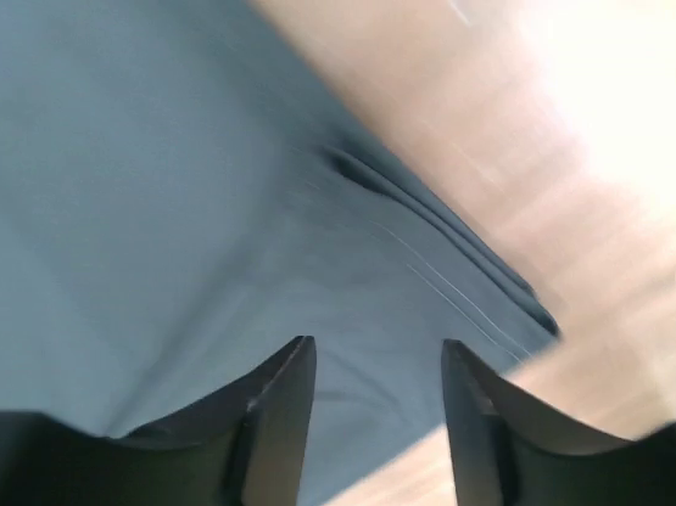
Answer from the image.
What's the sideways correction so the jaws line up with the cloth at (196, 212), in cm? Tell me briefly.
About 7.1 cm to the left.
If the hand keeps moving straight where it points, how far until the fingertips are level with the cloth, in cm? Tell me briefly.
Approximately 6.2 cm.
